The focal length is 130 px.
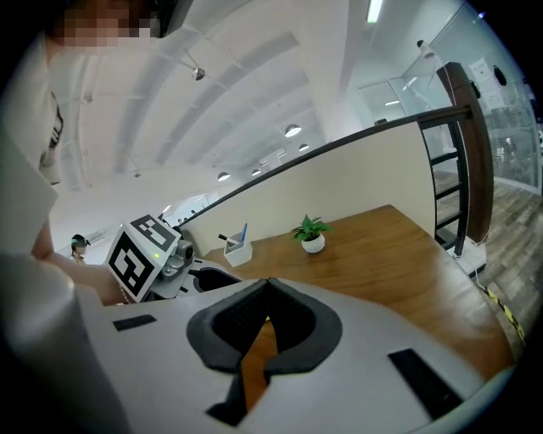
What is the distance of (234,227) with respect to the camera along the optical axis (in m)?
0.687

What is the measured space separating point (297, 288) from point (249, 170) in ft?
22.548

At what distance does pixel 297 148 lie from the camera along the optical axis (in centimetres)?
560.6

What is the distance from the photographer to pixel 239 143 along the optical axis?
473.4cm

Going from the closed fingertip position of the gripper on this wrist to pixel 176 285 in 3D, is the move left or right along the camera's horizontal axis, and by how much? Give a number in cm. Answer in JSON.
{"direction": "left", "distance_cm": 9.7}

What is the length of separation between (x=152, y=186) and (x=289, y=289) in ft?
16.769

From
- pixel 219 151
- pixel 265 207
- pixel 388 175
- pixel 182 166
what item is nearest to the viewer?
pixel 388 175

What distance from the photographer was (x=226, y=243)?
521 millimetres

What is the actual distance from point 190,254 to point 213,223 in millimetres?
638

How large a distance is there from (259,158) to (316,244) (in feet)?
21.611

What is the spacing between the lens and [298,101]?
3464 millimetres

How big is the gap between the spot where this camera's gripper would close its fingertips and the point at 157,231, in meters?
0.135

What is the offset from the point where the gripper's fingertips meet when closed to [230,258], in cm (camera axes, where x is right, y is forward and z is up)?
(-14.3, 34.6, -11.3)

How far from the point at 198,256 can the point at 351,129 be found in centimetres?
389.6

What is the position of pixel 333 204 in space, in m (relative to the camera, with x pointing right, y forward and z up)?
(0.242, 0.467, 0.038)

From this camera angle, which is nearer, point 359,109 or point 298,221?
point 298,221

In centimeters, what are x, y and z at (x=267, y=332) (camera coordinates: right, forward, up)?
(-0.5, 16.7, -19.5)

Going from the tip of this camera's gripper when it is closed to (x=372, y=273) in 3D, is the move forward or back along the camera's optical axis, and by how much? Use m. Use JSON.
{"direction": "forward", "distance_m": 0.075}

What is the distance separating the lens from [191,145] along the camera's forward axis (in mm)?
3582

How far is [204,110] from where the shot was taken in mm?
2640

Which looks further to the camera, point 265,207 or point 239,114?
point 239,114

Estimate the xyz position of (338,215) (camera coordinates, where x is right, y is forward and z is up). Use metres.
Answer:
(0.266, 0.465, -0.005)

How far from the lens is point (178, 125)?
2.604 meters

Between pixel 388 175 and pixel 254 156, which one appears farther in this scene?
pixel 254 156

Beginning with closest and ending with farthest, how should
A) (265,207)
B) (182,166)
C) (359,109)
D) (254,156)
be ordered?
1. (265,207)
2. (359,109)
3. (182,166)
4. (254,156)

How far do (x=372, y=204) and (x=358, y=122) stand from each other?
3.070m

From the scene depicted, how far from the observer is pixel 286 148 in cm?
576.8
